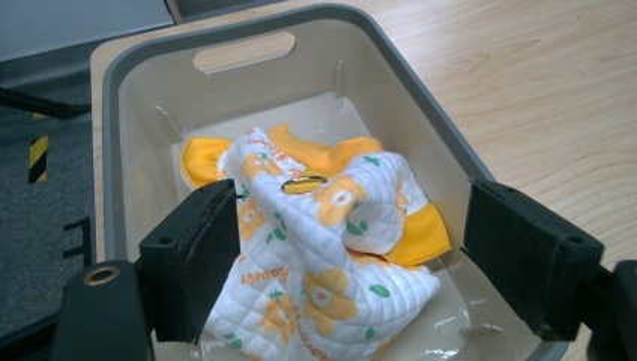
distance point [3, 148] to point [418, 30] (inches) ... 51
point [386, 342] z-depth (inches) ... 7
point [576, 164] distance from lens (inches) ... 11
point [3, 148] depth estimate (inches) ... 41
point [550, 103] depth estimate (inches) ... 13
